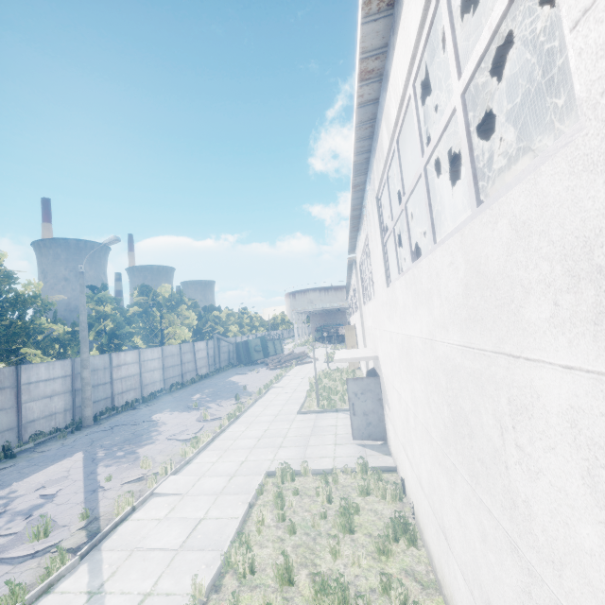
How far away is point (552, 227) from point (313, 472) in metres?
9.04

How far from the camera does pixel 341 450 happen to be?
33.3 feet

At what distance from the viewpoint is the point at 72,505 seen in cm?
834

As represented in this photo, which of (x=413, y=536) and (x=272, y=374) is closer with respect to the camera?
(x=413, y=536)

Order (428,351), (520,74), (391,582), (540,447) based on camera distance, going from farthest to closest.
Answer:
(520,74) → (391,582) → (428,351) → (540,447)

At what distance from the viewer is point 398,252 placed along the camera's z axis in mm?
5551

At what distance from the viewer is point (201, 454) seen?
11039 millimetres

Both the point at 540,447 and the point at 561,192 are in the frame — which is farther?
the point at 540,447

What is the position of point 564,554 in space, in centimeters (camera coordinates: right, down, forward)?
(138, 132, 159)

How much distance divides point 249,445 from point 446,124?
11658 mm

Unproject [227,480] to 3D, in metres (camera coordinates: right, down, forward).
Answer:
(-2.20, 5.22, 8.86)

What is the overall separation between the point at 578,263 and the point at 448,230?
52.2 feet

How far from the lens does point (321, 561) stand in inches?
215

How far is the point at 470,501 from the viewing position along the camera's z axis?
2914 mm

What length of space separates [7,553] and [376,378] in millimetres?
10210

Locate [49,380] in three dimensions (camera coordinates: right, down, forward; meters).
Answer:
(-13.32, 4.11, 15.94)

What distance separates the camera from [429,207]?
3.38m

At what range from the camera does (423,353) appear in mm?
4113

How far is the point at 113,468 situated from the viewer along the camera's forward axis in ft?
34.6

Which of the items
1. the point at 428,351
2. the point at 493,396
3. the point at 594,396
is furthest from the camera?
the point at 428,351

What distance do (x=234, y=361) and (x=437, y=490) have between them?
1425 inches

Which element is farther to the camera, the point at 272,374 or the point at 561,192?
the point at 272,374

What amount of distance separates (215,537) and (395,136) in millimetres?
8389
